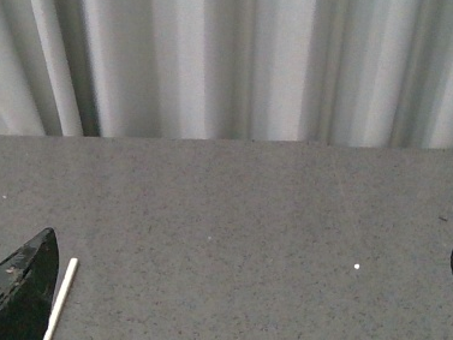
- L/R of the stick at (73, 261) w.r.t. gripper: left
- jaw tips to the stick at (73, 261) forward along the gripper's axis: 27.6 centimetres
